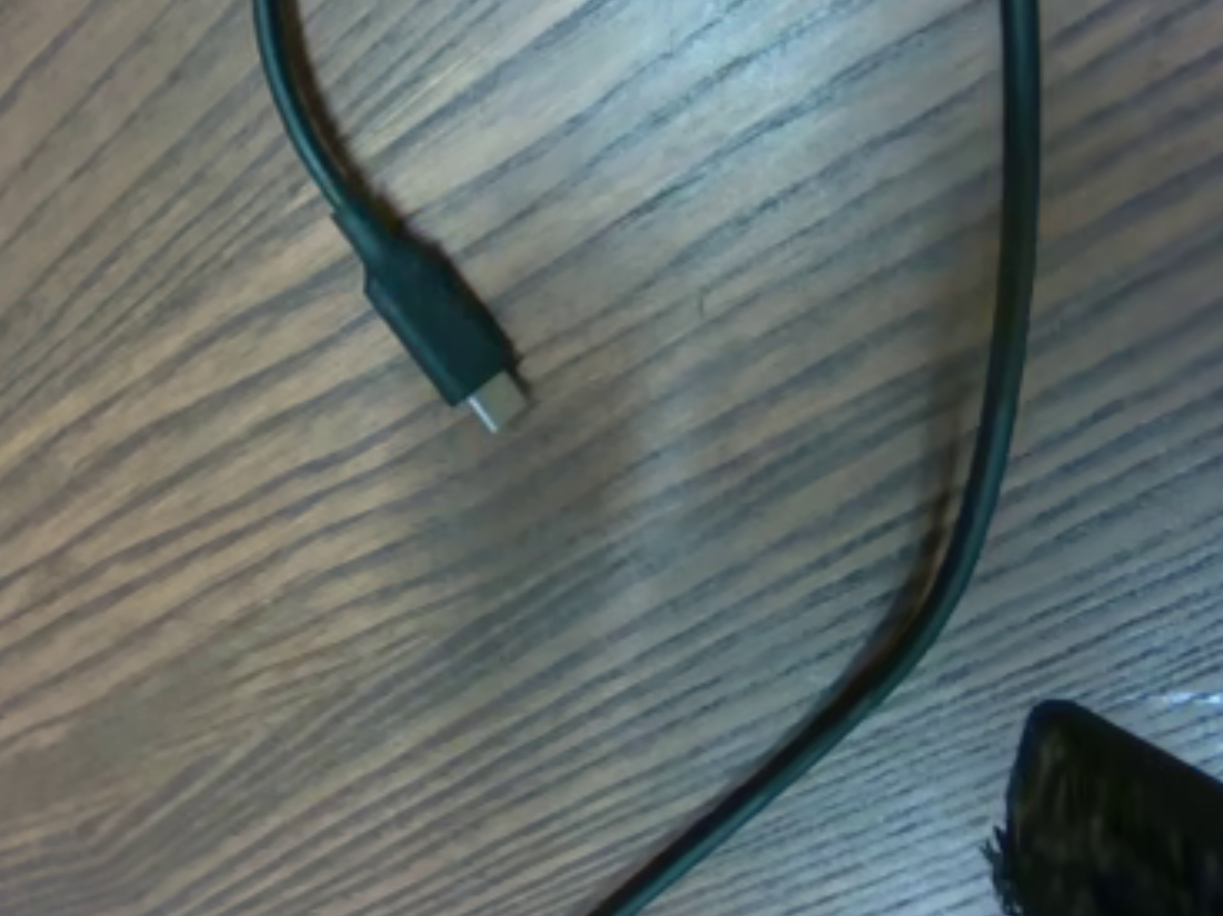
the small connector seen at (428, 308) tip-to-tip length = 3.8 centimetres.
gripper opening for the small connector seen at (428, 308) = 1.3 centimetres.
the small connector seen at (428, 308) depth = 16.6 centimetres.
